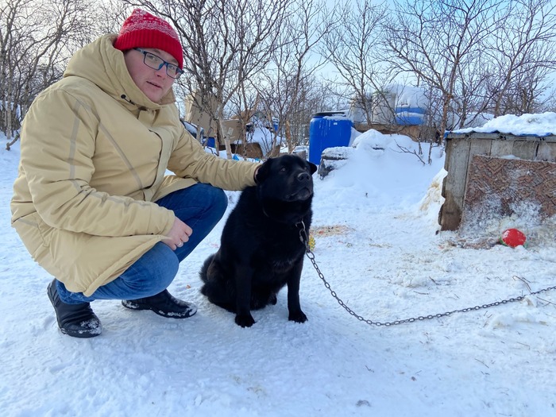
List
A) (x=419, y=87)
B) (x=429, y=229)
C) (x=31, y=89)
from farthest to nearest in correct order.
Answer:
(x=31, y=89)
(x=419, y=87)
(x=429, y=229)

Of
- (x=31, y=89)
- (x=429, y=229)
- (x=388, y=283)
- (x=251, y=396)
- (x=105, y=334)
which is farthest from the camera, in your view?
(x=31, y=89)

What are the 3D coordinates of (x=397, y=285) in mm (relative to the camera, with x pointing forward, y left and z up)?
(2543, -835, -538)

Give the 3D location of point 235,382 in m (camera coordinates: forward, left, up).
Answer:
(1.43, 0.17, -0.69)

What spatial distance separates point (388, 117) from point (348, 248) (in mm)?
6456

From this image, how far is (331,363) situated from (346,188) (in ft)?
14.7

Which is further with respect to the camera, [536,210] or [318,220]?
[318,220]

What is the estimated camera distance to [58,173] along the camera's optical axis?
4.29 ft

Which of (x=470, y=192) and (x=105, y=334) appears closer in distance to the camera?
(x=105, y=334)

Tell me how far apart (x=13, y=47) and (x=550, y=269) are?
11.6 meters

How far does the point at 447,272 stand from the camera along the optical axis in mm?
2736

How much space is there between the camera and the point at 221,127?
5.22 m

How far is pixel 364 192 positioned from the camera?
5.84 m

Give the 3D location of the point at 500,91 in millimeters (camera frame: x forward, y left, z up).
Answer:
(7516, -4582, 2410)

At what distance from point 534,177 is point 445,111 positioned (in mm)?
4481

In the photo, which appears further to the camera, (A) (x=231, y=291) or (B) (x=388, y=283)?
(B) (x=388, y=283)

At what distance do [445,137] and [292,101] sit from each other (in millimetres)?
3566

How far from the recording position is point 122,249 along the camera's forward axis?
1393mm

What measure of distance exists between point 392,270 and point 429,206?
1862mm

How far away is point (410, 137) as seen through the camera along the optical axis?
25.8 feet

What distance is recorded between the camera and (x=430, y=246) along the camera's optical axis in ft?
11.2

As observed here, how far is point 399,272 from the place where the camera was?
2.79 metres

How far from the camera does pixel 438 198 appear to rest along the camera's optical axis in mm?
4227
